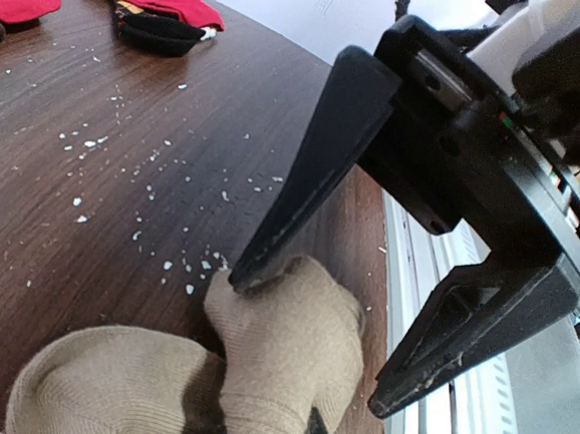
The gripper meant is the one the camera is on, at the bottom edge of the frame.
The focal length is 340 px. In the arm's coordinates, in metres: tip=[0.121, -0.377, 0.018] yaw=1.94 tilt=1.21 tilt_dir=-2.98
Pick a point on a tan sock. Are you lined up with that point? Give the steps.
Tan sock: at (289, 333)
Spot straight below the gripper: (271, 422)
Error right in the picture ≈ -0.005 m, after correcting for the viewing angle (in raw pixels, the point is right of the landing spot)
Error up in the picture ≈ 0.021 m
Picture right, in the arm's axes = (cos(yaw), sin(yaw)) = (cos(1.94), sin(1.94)) = (-0.361, 0.933)
Picture up, in the arm's axes = (-sin(yaw), cos(yaw)) = (-0.933, -0.361)
Move = error right × picture right + error up × picture up = -0.005 × (-0.361, 0.933) + 0.021 × (-0.933, -0.361) = (-0.018, -0.012) m
New position = tip + move = (0.121, -0.377) + (-0.018, -0.012) = (0.103, -0.389) m
Distance to move = √((-0.018)² + (-0.012)²) = 0.022 m
Lined up (within 0.02 m)? 0.022 ≥ 0.02, so no
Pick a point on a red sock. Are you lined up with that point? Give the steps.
Red sock: at (193, 12)
Spot straight below the gripper: (271, 422)
Error right in the picture ≈ -0.096 m
Error up in the picture ≈ 0.342 m
Picture right, in the arm's axes = (cos(yaw), sin(yaw)) = (cos(1.94), sin(1.94)) = (-0.361, 0.933)
Picture up, in the arm's axes = (-sin(yaw), cos(yaw)) = (-0.933, -0.361)
Move = error right × picture right + error up × picture up = -0.096 × (-0.361, 0.933) + 0.342 × (-0.933, -0.361) = (-0.284, -0.213) m
New position = tip + move = (0.121, -0.377) + (-0.284, -0.213) = (-0.163, -0.590) m
Distance to move = √((-0.284)² + (-0.213)²) = 0.355 m
Lined up (within 0.02 m)? 0.355 ≥ 0.02, so no
